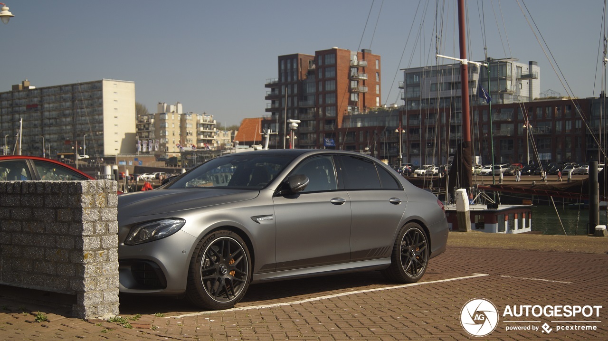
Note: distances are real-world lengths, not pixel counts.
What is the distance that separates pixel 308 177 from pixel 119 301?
7.88 ft

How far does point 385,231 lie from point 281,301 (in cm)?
173

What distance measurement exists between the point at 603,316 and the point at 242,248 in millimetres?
3646

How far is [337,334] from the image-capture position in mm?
5262

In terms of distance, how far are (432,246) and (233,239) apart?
332 cm

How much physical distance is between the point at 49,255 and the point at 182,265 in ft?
3.67

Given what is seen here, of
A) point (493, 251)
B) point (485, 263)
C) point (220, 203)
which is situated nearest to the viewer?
point (220, 203)

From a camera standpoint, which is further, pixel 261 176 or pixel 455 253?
pixel 455 253

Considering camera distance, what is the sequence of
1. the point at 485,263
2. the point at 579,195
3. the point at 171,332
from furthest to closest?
the point at 579,195
the point at 485,263
the point at 171,332

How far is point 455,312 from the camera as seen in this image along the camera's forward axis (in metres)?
6.27

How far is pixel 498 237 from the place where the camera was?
15812 millimetres

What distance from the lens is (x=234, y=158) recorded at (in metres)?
7.44

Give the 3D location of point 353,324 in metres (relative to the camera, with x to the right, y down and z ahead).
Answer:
(0.44, 1.36, 5.65)

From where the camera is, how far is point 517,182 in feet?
218

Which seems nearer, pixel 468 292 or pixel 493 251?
pixel 468 292

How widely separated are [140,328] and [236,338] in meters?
0.78

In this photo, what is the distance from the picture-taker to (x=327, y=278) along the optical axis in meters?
8.48

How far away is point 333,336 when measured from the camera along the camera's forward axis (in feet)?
17.0

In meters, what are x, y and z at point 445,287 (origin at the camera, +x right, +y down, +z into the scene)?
(1.72, 1.42, 7.75)

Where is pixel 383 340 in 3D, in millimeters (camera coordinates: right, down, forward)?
(635, 1367, 5113)

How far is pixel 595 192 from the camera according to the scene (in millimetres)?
18422

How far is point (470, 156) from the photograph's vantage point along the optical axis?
2825cm

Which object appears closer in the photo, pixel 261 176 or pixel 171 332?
pixel 171 332
